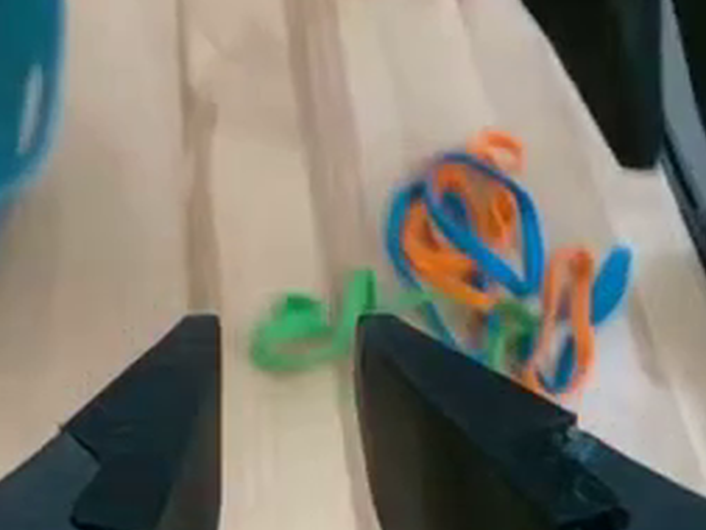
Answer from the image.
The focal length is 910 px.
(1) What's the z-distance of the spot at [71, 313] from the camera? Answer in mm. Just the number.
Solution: 255
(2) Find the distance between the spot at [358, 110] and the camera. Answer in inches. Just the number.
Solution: 14.3
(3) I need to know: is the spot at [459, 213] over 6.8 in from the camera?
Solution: yes
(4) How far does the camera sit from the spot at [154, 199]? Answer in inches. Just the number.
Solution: 11.5
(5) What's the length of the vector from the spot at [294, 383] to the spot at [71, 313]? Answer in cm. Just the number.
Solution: 7.1
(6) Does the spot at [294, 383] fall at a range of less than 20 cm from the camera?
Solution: no
